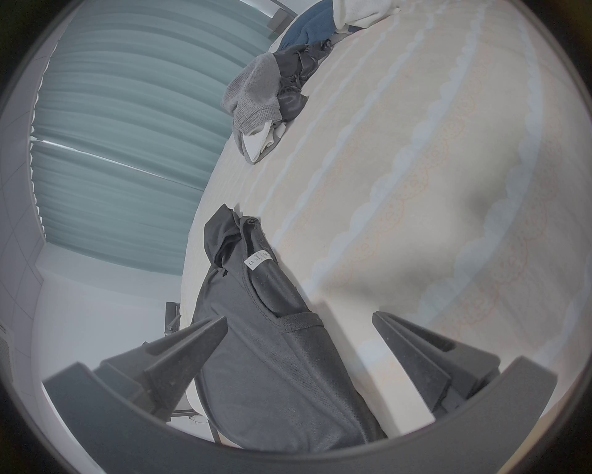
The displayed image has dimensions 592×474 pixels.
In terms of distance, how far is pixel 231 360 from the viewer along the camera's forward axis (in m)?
0.22

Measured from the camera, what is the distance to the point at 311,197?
16.9 cm

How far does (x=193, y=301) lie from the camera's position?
0.56m

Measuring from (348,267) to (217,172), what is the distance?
37.21 inches

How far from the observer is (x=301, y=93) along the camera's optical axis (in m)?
0.26

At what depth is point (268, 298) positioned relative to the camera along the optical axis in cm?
14.6

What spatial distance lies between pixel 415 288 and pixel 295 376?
120mm

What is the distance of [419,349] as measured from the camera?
0.150 ft

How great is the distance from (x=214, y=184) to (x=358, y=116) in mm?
862

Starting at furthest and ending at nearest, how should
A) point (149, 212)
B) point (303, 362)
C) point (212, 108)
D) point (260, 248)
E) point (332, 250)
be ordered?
point (149, 212)
point (212, 108)
point (260, 248)
point (332, 250)
point (303, 362)

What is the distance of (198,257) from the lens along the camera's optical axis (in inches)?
24.47

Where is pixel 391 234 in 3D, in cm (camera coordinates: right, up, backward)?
(6.5, 0.2, -9.8)

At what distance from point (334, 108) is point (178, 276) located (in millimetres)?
2986

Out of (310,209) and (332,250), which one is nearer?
(332,250)

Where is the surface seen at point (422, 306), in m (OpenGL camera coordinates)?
(0.074, -0.040, -0.073)

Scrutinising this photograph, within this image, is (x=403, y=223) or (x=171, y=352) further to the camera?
(x=403, y=223)

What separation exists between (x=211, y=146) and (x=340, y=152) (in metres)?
1.54

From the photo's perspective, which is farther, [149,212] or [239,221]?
[149,212]

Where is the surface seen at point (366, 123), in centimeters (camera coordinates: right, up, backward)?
(7.0, 11.2, -12.9)

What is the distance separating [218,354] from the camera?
26.2cm

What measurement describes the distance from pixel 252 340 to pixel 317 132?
0.29 metres

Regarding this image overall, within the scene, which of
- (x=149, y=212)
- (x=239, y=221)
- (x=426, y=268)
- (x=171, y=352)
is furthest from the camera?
(x=149, y=212)

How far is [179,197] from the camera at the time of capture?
4.728 ft
